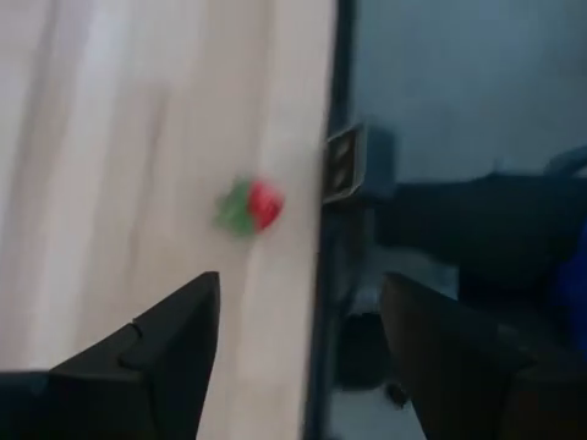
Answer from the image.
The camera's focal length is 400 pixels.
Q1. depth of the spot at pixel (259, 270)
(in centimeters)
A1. 25 cm

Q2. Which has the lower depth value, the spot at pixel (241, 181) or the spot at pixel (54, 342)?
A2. The spot at pixel (54, 342)

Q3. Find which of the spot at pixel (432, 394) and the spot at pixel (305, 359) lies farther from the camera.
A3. The spot at pixel (305, 359)

